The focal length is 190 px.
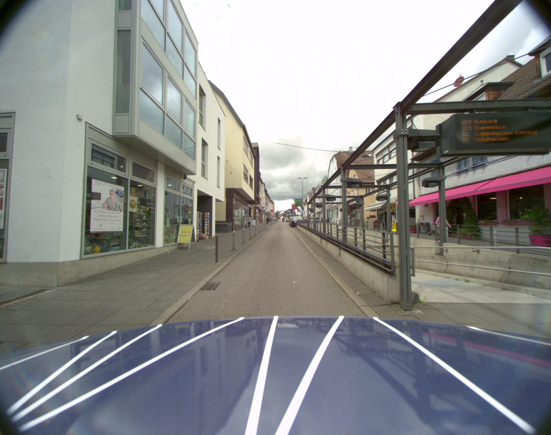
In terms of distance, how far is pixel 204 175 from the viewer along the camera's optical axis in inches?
500

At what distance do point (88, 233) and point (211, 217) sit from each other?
29.0ft

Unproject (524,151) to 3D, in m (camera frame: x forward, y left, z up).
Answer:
(2.72, -3.49, 0.96)

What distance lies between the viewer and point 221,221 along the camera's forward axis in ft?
63.7

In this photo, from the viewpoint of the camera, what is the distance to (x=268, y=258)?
7767mm

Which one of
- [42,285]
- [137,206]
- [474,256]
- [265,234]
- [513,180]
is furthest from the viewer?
[265,234]

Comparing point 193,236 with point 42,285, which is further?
point 193,236

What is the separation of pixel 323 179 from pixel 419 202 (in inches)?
1816

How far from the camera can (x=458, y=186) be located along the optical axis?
12786 mm

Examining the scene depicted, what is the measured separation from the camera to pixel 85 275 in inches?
187

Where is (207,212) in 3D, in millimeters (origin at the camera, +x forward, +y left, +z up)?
(13727, 4890, 535)

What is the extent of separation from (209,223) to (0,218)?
9461 mm

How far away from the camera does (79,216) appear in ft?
15.2

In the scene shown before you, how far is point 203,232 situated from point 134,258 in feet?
23.1

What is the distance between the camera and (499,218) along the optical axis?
10.6 metres

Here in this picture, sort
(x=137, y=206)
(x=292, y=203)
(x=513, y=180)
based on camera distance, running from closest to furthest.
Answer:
1. (x=137, y=206)
2. (x=513, y=180)
3. (x=292, y=203)

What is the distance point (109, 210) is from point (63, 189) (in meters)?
1.23

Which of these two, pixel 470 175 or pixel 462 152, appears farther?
pixel 470 175

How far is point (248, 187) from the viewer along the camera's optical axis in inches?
907

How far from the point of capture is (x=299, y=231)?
18.5 m

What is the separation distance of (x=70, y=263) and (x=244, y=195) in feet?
63.8

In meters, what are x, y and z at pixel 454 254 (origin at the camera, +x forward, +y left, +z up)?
(5.28, -4.85, -0.94)

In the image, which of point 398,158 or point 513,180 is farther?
point 513,180
